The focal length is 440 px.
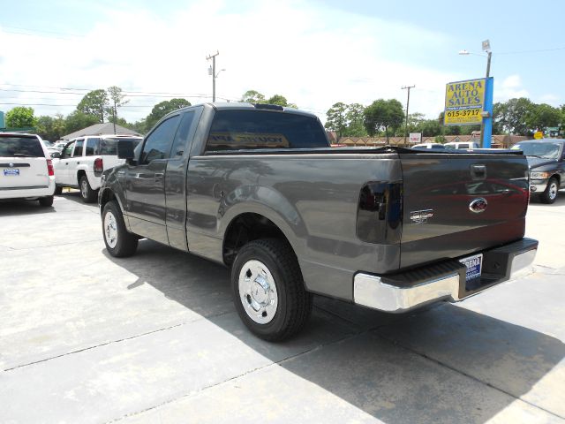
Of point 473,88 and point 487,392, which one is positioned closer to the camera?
point 487,392

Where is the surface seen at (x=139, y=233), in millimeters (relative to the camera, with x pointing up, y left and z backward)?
(-251, 1666, -5086)

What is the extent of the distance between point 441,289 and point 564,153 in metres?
12.4

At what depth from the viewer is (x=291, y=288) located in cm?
304

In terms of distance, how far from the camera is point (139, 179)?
193 inches

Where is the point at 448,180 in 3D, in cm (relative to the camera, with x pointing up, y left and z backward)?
(19, -103, -272)

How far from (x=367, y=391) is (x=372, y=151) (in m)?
1.46

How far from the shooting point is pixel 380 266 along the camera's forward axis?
2.50 m

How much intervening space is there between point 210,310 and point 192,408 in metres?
1.46

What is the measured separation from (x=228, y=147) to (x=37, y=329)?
224 cm

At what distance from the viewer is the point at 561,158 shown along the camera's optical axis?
1242 cm

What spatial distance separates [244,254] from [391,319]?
1.46m

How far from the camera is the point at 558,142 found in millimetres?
12883

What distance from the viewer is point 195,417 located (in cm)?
244

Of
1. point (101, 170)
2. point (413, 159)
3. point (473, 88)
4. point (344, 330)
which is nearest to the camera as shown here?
point (413, 159)

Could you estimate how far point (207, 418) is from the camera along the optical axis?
2428 millimetres

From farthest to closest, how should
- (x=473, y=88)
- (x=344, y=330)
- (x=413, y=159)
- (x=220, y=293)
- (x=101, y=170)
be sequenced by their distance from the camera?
(x=473, y=88) > (x=101, y=170) > (x=220, y=293) > (x=344, y=330) > (x=413, y=159)

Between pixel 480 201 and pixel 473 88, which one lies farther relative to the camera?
pixel 473 88

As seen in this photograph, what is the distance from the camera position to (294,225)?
9.57 ft

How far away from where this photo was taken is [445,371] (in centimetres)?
295

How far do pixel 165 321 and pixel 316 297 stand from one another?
4.97 ft

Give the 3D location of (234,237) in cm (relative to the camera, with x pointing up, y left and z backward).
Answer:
(-22, 43, -390)

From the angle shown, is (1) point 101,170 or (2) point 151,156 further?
(1) point 101,170
